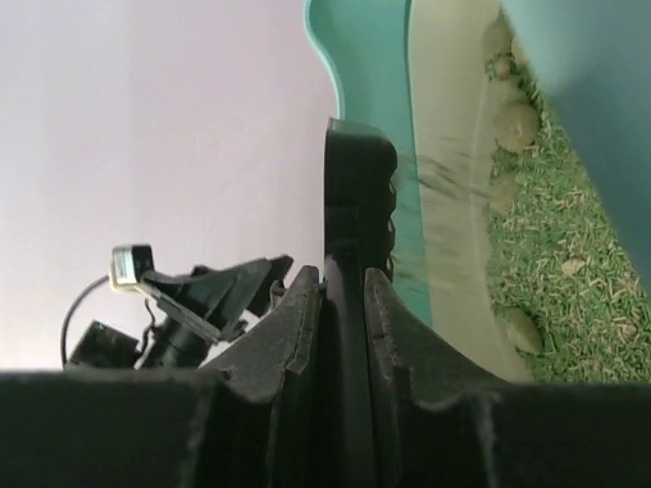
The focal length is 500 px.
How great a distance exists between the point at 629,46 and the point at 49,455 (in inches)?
4.34

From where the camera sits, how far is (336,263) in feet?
0.49

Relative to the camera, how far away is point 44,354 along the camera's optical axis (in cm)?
86.0

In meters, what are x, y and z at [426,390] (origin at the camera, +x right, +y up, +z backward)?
(0.014, -0.021, -0.071)

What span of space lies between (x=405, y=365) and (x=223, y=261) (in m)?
0.83

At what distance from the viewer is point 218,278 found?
0.49 meters

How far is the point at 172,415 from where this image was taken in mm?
33

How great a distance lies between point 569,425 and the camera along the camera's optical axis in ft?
0.11

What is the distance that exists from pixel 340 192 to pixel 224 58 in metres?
0.79

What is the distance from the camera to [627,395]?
34mm

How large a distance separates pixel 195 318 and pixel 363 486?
16.63 inches

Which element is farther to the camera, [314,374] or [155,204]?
[155,204]

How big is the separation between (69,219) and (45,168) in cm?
9.3

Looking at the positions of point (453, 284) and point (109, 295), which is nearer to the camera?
point (453, 284)

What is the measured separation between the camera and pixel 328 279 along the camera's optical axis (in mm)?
141

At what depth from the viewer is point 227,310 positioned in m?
0.48

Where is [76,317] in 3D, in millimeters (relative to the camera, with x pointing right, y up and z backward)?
(-414, -121, -855)

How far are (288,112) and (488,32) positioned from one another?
0.54 metres

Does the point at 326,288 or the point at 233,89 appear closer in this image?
the point at 326,288

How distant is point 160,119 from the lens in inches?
34.22

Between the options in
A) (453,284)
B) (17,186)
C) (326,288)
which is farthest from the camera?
(17,186)

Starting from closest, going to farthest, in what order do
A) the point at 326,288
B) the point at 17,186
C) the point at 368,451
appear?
the point at 368,451 → the point at 326,288 → the point at 17,186

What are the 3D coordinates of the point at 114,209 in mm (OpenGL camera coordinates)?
(-358, 60, -865)
